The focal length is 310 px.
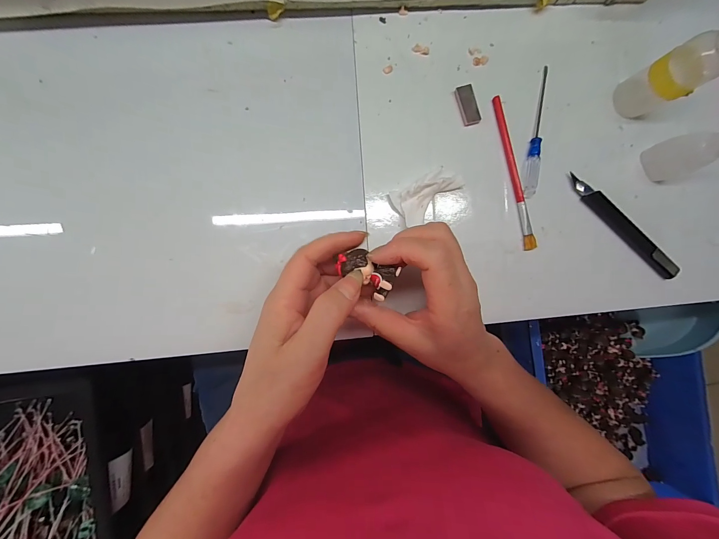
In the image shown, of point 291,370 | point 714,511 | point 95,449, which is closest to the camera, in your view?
point 291,370

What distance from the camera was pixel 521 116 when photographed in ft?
0.949

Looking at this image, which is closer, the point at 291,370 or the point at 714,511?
the point at 291,370

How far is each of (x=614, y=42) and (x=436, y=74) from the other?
0.187 metres

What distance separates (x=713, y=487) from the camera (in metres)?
0.636

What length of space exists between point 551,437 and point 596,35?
382 mm

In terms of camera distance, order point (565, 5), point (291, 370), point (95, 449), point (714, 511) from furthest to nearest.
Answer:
point (95, 449) → point (565, 5) → point (714, 511) → point (291, 370)

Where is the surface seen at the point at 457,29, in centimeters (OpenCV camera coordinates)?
(9.1, -22.1, 28.3)

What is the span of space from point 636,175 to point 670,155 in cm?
2.8

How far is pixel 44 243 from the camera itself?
33.1 cm

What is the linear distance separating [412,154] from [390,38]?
0.343ft

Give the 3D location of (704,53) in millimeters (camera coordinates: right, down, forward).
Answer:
(271, -170, 241)

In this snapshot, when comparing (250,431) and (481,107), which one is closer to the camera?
(250,431)

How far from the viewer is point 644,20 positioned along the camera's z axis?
0.309 m

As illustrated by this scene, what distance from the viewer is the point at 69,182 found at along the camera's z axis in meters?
0.327

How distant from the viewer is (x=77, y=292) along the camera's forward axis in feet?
1.229

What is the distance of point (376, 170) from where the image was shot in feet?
0.901

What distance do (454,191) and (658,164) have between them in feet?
0.671

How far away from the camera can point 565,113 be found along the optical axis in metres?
0.296

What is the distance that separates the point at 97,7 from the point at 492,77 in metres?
0.325

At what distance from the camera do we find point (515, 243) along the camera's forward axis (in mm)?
289

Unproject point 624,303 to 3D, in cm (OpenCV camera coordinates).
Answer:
(26.6, 3.4, 30.8)

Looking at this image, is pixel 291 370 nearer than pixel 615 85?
Yes
